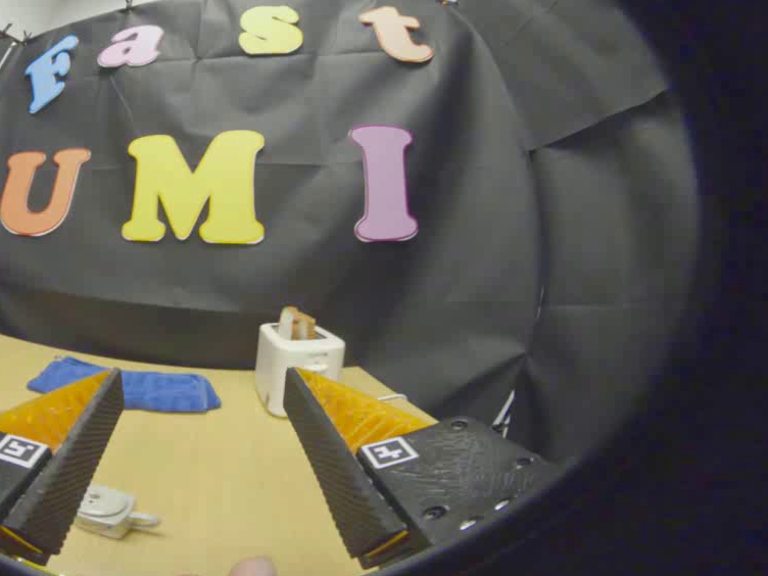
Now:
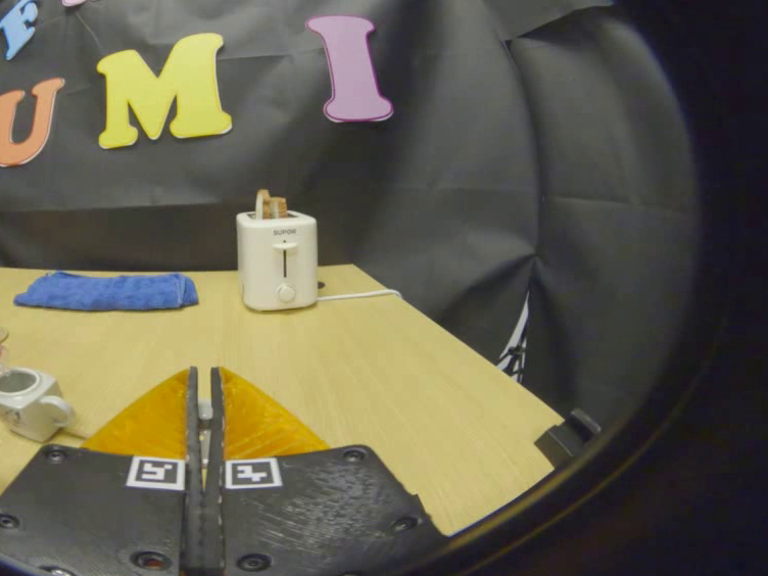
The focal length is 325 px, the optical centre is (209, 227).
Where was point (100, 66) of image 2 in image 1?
[132, 148]
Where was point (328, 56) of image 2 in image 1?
[365, 171]
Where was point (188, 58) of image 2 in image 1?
[226, 157]
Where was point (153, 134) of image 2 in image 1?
[182, 234]
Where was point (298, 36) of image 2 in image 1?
[338, 144]
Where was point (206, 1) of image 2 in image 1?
[249, 90]
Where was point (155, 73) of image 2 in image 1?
[191, 167]
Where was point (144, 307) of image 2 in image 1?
[169, 410]
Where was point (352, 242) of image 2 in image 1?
[360, 347]
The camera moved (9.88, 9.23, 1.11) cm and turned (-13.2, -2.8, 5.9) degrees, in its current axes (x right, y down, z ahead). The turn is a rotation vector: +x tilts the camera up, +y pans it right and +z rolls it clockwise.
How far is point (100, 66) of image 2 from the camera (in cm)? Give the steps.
Match in image 1: (132, 148)
Lens distortion: too large to triangulate
Estimated depth ≈ 79.1 cm
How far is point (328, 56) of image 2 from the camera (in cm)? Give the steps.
Match in image 1: (365, 171)
Lens distortion: too large to triangulate
Estimated depth ≈ 58.3 cm
